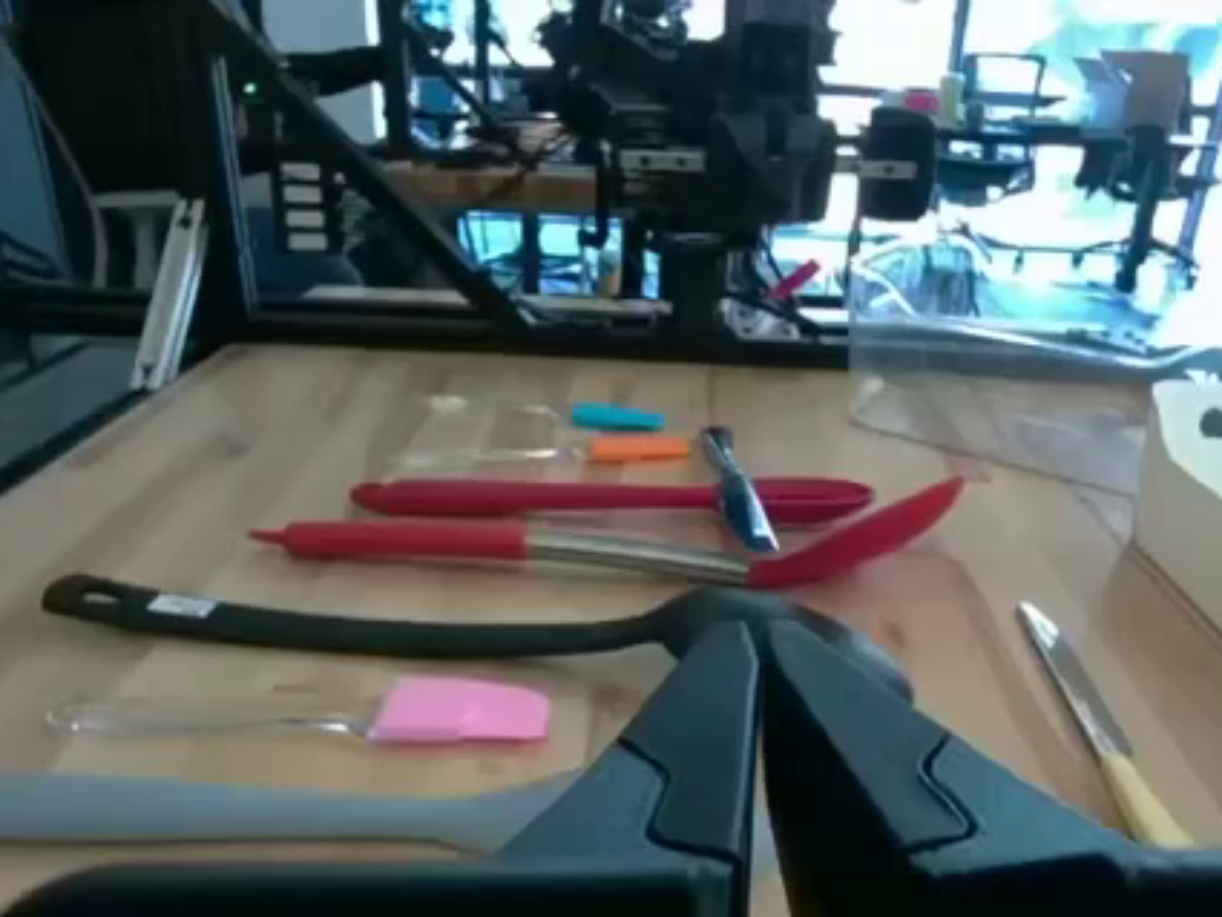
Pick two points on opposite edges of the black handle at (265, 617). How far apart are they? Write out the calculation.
Actual span ~ 24.2 cm
Edges: (43, 602), (631, 644)
Apparent span = sqrt((631 - 43)**2 + (644 - 602)**2) = 589 px
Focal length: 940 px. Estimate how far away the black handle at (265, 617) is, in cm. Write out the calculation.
Depth = focal length * actual span / apparent span = 940 * 24.2 / 589 = 38.6 cm
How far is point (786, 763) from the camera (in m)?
0.090
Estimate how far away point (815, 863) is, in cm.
8.2
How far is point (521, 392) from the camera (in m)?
0.656
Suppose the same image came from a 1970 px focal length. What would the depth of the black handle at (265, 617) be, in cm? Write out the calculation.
Depth = focal length * actual span / apparent span = 1970 * 24.2 / 589 = 80.9 cm
